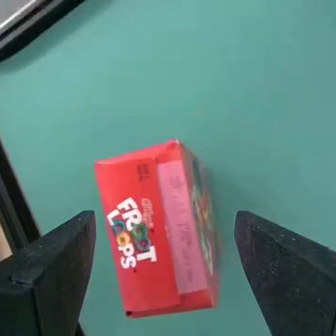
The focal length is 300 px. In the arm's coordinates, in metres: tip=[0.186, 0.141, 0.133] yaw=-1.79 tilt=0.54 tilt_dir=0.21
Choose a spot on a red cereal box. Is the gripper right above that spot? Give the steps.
Red cereal box: pixel (159, 229)
Where the gripper would land: (175, 221)
Offset right in the image: about -0.007 m
Offset up in the image: about -0.004 m
Image right, in the arm's axes = (cos(yaw), sin(yaw)) = (cos(-1.79), sin(-1.79)) = (-0.217, -0.976)
Image up, in the arm's axes = (-sin(yaw), cos(yaw)) = (0.976, -0.217)
Move = offset right * image right + offset up * image up = -0.007 * (-0.217, -0.976) + (-0.004) * (0.976, -0.217) = (-0.002, 0.008) m
New position = tip + move = (0.186, 0.141) + (-0.002, 0.008) = (0.184, 0.149) m
Distance to move = sqrt((-0.002)^2 + 0.008^2) = 0.008 m
Lined up (within 0.02 m)? 0.008 < 0.02, so yes
